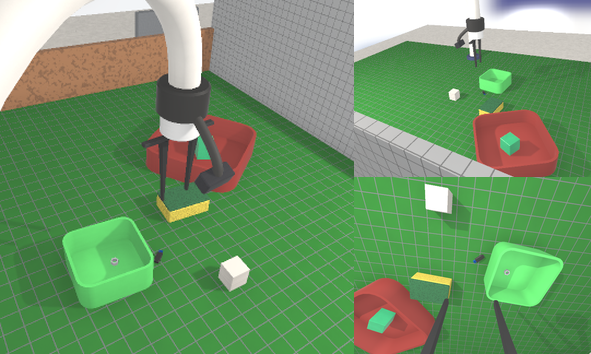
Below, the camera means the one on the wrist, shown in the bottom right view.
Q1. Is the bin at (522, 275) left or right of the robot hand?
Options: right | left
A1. right

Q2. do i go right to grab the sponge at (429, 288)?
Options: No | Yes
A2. No

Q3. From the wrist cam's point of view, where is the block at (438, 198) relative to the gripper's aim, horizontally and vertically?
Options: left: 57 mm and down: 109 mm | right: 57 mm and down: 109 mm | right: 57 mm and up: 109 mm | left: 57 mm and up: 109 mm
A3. left: 57 mm and up: 109 mm

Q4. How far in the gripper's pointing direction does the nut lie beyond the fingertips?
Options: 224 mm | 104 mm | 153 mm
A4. 153 mm

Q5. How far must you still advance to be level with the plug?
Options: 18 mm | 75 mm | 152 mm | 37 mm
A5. 152 mm

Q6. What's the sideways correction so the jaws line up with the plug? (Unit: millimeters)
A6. Right: 15 mm.

